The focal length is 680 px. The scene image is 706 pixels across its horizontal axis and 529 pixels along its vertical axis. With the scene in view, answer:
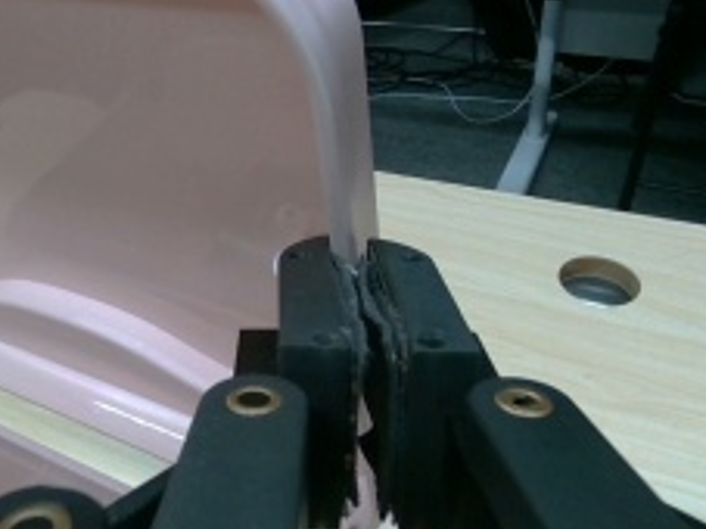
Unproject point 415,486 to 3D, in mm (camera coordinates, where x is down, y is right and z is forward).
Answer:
(26, 7, 80)

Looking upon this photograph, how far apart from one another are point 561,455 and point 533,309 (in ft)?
1.259

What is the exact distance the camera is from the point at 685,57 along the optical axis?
1187 millimetres

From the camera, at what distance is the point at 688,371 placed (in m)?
0.394

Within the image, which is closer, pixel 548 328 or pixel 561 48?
pixel 548 328

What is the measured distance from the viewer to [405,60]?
2277 mm

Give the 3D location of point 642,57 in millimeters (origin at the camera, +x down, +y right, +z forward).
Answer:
(-465, 643, 1569)

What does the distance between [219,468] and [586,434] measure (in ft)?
0.116

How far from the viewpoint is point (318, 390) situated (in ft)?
0.259

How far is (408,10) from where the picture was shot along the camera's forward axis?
225.4cm

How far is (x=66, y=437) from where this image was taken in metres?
0.363

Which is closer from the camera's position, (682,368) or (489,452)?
(489,452)

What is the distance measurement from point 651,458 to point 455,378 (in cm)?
31.5

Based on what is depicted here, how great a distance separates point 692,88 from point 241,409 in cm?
125.8

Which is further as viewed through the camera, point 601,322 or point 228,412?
point 601,322

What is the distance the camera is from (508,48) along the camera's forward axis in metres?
2.077

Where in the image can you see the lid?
(23, 113)

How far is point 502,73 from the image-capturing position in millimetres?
2126
